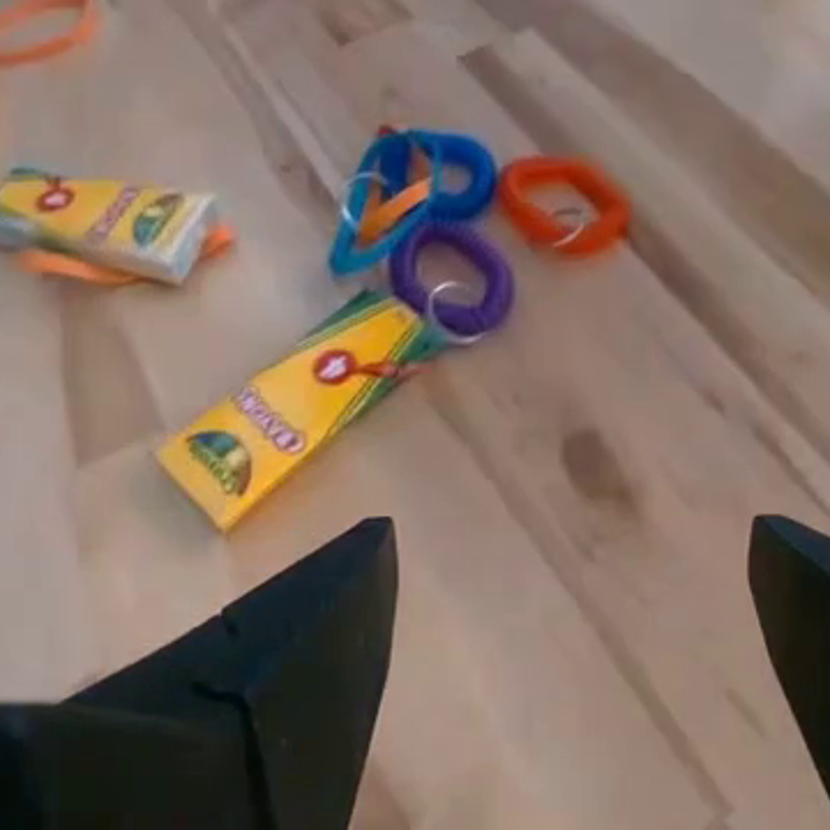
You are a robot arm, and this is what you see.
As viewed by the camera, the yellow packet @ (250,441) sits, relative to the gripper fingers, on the left.
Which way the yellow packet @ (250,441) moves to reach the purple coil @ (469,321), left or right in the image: right.
